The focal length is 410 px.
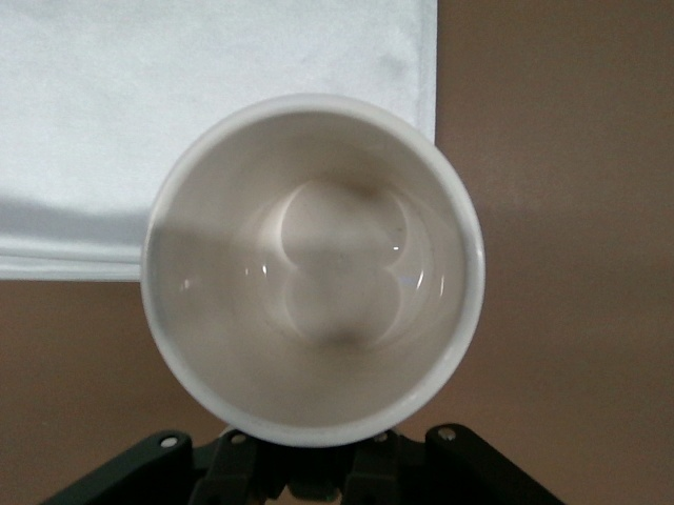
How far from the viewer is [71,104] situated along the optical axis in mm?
283

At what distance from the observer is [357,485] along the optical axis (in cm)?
9.0

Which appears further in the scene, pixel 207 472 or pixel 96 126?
pixel 96 126

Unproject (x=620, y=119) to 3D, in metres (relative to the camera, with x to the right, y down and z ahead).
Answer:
(0.201, -0.096, 0.288)

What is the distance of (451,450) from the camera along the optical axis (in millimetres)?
99

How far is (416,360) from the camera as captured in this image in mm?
124

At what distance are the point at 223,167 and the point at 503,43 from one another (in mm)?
251

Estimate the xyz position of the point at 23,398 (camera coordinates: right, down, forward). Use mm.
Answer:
(-236, 108, 301)

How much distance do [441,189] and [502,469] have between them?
0.231 ft

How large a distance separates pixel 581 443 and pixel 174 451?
31.3 centimetres

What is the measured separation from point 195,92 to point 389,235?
0.192 m

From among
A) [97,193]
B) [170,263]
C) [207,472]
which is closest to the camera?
[207,472]

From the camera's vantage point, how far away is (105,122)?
0.284 meters

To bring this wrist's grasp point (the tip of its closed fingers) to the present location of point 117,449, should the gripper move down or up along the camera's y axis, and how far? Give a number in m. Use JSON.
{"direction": "down", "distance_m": 0.088}

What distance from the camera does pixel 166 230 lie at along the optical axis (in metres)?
0.115

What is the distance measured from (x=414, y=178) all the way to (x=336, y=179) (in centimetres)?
4.7

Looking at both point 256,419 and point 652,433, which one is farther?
point 652,433

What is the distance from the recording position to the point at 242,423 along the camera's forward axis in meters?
0.106

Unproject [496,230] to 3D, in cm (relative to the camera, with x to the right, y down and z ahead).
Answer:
(11.3, -1.7, 29.3)

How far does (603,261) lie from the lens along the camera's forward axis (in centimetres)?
29.4

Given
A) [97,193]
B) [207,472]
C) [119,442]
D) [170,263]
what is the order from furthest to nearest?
[119,442] → [97,193] → [170,263] → [207,472]

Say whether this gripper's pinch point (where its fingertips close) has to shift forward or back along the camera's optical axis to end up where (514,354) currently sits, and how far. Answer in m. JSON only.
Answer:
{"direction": "forward", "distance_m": 0.135}

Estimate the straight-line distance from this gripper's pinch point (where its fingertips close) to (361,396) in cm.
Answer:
4.8

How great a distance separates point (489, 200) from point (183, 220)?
0.231m

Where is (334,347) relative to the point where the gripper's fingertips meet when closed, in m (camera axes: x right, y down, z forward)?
(0.009, -0.018, 0.017)

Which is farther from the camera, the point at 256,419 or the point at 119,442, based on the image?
the point at 119,442

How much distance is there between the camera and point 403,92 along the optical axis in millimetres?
279
